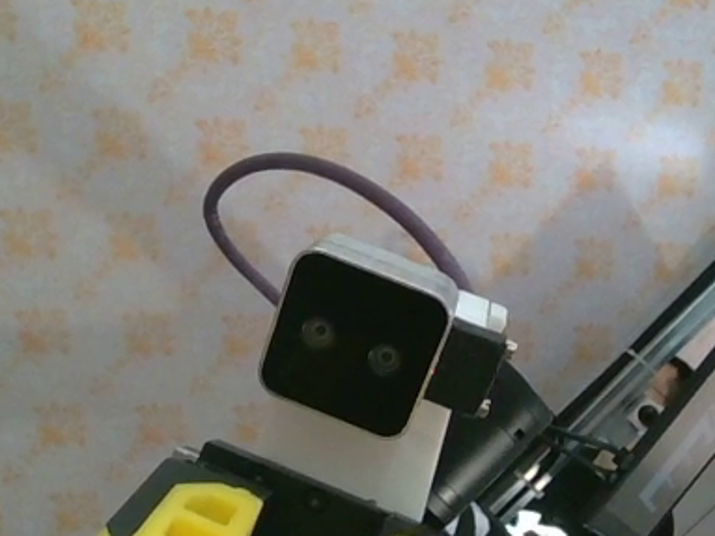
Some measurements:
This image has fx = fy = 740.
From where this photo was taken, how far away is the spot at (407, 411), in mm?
191 millimetres.
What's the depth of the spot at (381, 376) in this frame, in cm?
19.0 centimetres.
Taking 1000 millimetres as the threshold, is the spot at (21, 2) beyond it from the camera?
Nope.
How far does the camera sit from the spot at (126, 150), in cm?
66.9 centimetres.
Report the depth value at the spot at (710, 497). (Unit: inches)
122.1 inches.
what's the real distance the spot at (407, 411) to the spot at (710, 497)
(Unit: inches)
134.5 inches.
